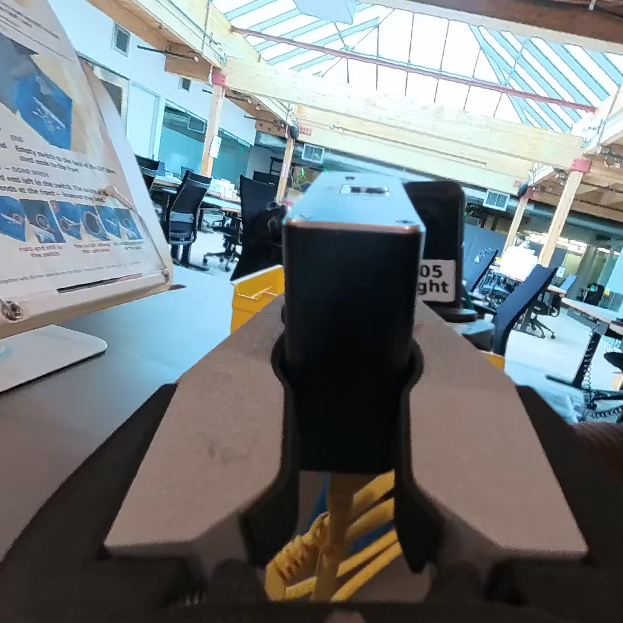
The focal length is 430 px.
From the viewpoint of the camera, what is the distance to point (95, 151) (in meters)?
0.431

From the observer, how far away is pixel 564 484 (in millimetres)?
66

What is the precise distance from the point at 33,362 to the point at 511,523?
43.2cm

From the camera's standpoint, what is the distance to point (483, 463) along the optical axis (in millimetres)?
72

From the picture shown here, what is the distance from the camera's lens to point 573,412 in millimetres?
3064

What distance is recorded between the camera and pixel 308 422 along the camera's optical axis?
0.101 m

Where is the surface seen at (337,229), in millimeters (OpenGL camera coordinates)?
(5, 15, -83)

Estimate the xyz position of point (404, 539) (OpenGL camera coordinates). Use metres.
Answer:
(0.017, -0.041, -0.074)

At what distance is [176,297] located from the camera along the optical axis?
740mm

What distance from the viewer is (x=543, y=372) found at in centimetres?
406.5

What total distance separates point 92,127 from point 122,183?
53mm

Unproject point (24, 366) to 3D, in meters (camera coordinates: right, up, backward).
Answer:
(-0.240, -0.050, -0.389)

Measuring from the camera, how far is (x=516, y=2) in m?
3.734

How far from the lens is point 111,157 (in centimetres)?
45.6
